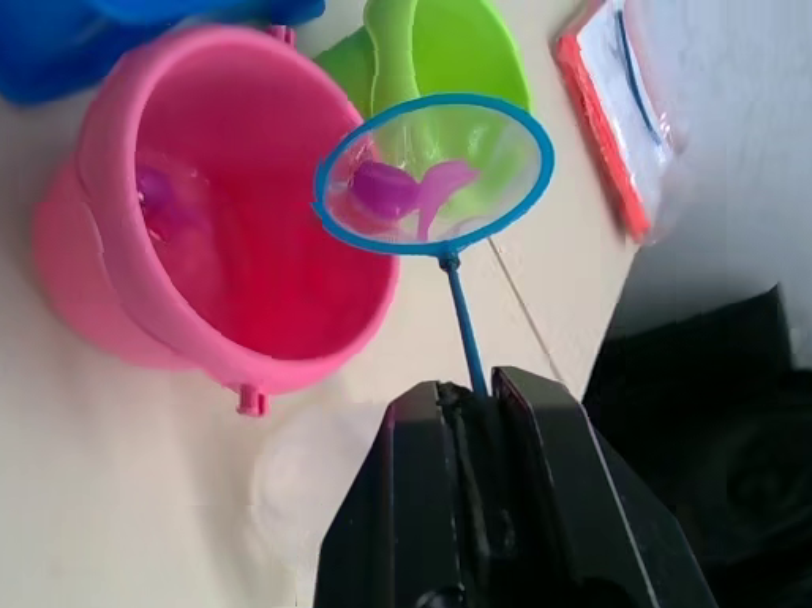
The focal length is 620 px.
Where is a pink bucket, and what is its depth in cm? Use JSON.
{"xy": [236, 288], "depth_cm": 26.0}
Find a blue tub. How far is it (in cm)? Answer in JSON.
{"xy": [41, 51], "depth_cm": 20.1}
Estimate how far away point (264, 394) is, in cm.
20.3
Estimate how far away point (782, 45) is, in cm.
72.7
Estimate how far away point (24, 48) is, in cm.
20.0
